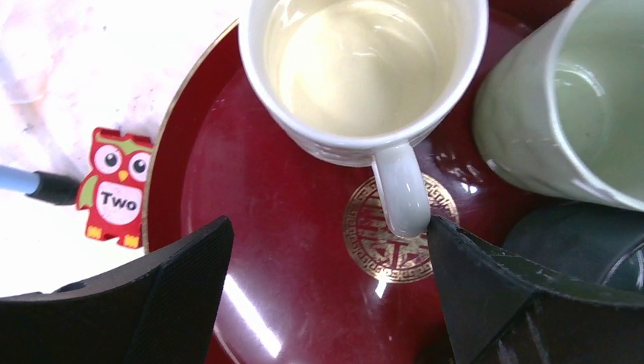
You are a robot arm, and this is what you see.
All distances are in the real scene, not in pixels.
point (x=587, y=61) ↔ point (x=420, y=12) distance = 4.0 inches.
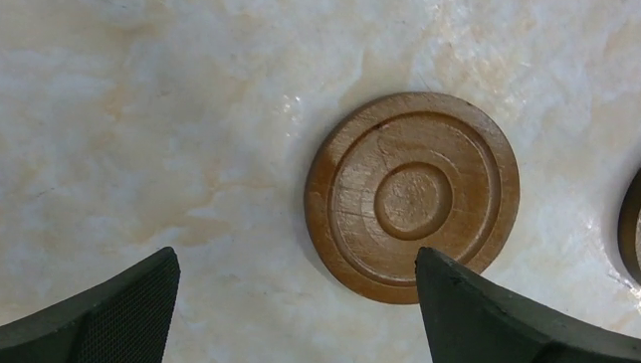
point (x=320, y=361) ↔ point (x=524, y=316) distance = 6.8 inches.
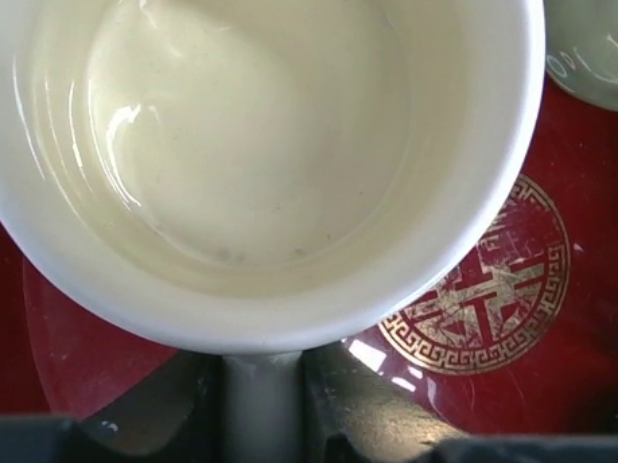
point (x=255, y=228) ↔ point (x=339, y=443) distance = 2.8 inches.
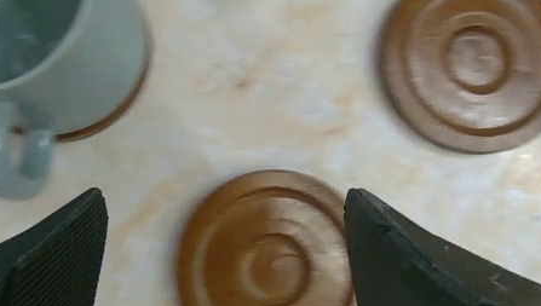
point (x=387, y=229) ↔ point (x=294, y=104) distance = 7.8 inches.
